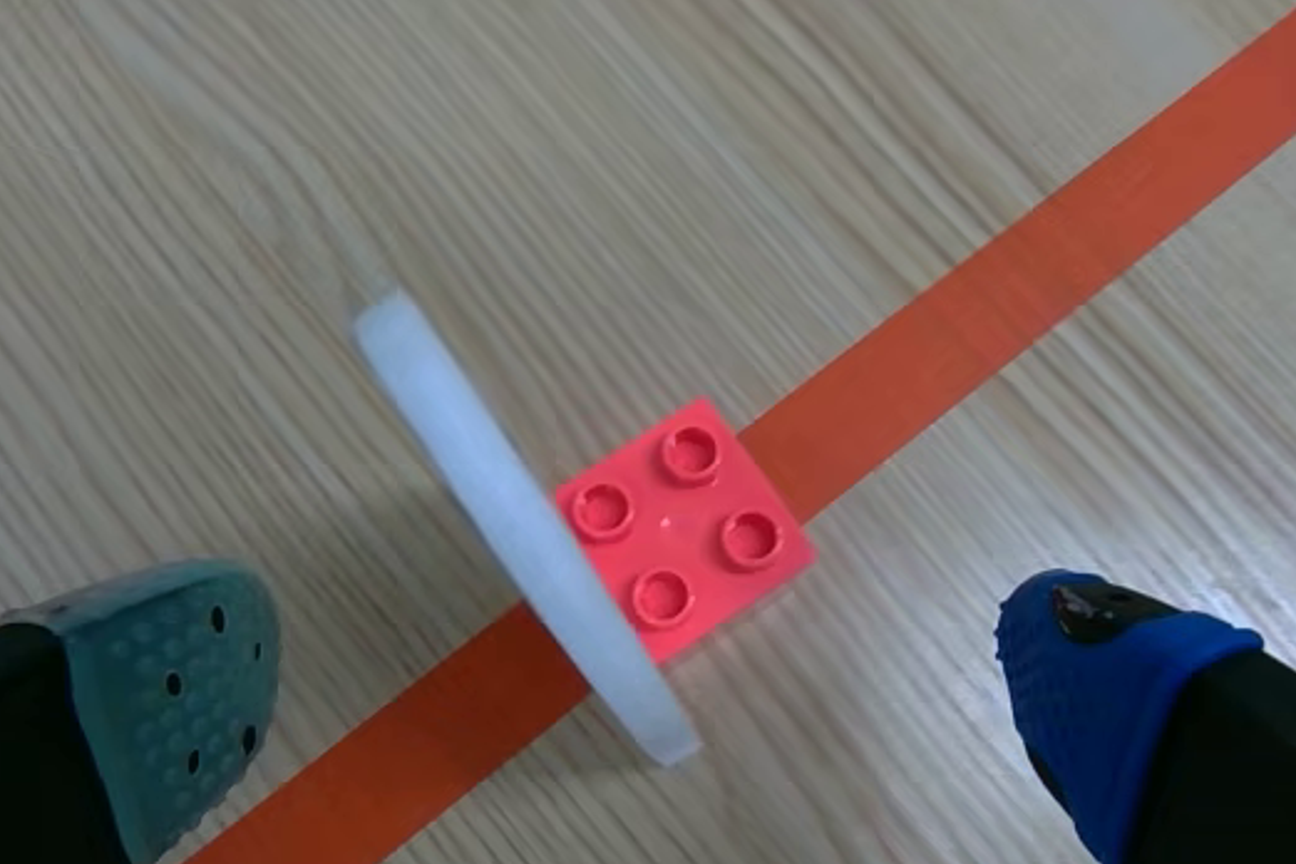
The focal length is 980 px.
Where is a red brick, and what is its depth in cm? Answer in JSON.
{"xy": [684, 530], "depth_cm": 15.0}
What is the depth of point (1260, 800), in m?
0.079
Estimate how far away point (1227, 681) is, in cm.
8.5
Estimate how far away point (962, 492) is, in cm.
17.4
